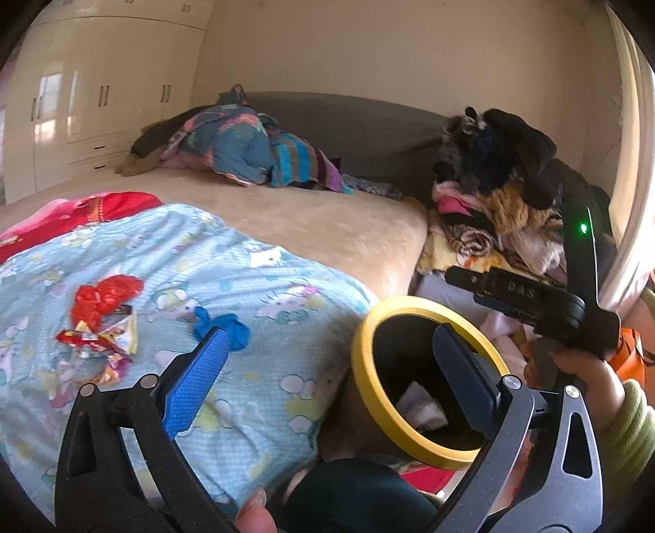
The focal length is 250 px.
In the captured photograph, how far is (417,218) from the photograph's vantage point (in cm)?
107.2

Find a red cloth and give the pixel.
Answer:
(82, 213)

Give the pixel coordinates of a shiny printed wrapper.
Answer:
(102, 345)

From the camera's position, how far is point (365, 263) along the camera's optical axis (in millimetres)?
592

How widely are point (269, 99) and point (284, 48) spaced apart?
0.631m

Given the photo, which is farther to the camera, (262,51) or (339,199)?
(262,51)

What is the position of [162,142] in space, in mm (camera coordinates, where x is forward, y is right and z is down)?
(1176, -1013, -725)

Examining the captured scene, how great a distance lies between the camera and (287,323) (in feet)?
1.133

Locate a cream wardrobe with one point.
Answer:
(82,102)

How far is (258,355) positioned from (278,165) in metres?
1.028

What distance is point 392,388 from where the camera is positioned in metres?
0.417

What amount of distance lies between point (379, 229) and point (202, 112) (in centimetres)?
118.8

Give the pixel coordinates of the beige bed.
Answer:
(328, 221)

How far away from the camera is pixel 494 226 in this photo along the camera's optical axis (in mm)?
869

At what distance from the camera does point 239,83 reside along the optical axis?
78.25 inches

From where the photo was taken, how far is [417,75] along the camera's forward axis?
138.3 cm

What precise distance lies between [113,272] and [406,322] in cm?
50.1

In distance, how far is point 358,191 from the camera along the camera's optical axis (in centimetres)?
134.5

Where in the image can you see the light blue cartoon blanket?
[254, 287]

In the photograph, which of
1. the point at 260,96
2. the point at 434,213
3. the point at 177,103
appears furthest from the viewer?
the point at 177,103

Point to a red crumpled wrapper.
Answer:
[102,297]

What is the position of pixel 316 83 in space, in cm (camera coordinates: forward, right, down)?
(170.9, -9.0, -146.3)

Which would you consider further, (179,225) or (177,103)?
(177,103)
